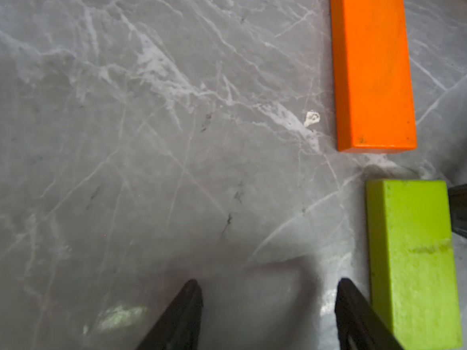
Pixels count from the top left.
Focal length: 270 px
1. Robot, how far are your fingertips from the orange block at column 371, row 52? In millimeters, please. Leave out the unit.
96
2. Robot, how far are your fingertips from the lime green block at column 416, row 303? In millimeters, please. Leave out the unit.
54
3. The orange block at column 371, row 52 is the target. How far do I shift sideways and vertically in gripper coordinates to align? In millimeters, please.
right by 42 / up by 68
